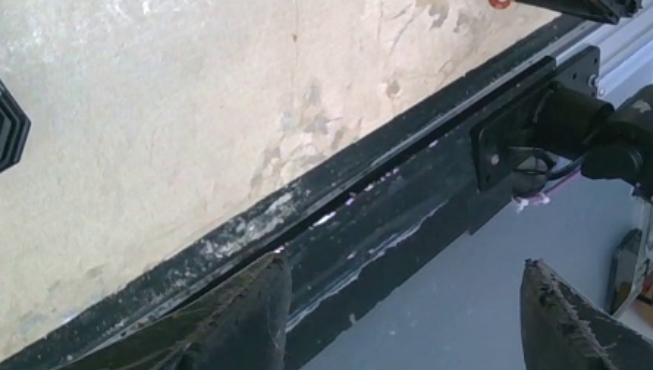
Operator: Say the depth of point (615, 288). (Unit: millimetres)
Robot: 919 mm
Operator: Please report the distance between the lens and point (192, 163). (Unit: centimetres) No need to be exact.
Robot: 37 cm
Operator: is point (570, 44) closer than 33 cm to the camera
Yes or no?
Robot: no
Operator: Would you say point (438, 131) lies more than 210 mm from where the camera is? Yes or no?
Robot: yes
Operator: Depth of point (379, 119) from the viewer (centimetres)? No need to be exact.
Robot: 45 cm
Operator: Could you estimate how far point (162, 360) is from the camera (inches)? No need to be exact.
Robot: 4 in
